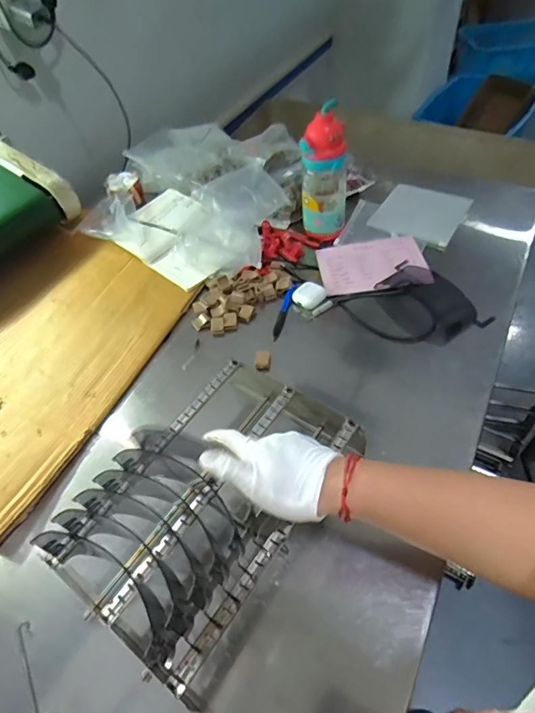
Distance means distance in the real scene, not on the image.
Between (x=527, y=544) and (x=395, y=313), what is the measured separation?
17.57 inches

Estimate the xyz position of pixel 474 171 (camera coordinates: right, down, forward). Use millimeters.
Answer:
(697, -624, 1523)

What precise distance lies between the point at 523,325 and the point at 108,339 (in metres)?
1.583

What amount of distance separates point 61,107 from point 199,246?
61.4 centimetres

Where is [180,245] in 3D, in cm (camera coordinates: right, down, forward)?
(-14.9, -18.9, 77.1)

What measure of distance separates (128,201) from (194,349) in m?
0.386

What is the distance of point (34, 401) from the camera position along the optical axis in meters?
0.635

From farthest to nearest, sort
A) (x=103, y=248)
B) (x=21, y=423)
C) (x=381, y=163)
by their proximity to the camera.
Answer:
(x=381, y=163) → (x=103, y=248) → (x=21, y=423)

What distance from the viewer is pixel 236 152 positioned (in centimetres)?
92.6

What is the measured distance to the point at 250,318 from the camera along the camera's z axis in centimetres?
71.7

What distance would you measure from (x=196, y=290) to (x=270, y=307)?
0.123 metres

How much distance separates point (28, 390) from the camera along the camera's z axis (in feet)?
2.125

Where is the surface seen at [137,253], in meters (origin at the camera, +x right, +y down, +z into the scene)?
(-0.230, -0.182, 0.801)

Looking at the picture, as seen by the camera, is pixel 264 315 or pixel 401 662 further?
pixel 264 315

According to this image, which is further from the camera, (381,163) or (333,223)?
(381,163)

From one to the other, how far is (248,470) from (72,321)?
0.472 meters

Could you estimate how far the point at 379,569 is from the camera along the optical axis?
0.468 meters

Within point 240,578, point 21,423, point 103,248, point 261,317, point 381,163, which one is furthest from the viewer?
point 381,163

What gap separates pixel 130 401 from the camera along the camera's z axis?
0.634m

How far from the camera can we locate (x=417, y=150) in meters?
1.517

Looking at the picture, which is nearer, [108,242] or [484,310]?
[484,310]

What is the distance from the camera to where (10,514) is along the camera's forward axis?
20.75 inches

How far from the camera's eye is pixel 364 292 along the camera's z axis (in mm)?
720
